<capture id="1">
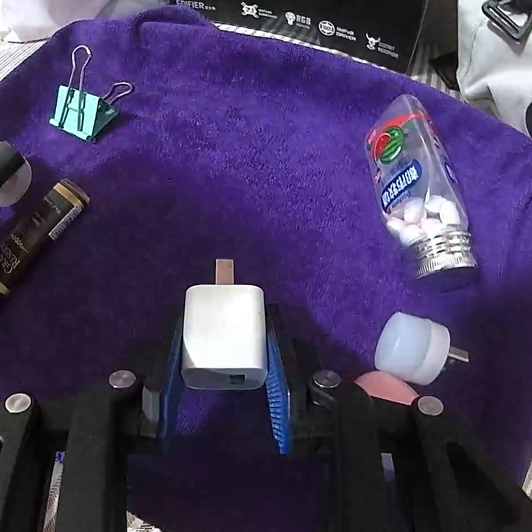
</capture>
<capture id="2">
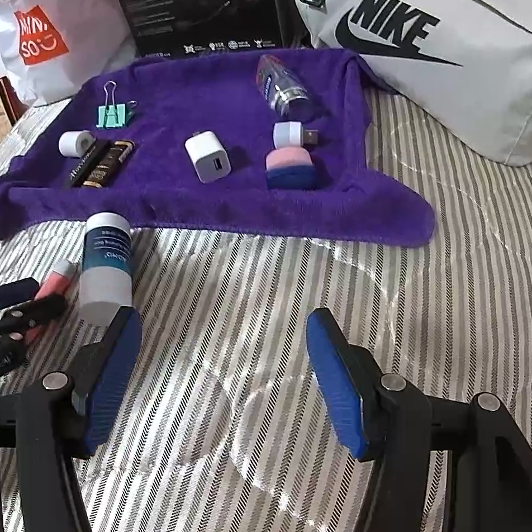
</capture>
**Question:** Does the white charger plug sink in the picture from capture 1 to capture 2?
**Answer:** no

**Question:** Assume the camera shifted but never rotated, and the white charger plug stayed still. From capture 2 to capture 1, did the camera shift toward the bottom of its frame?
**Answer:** no

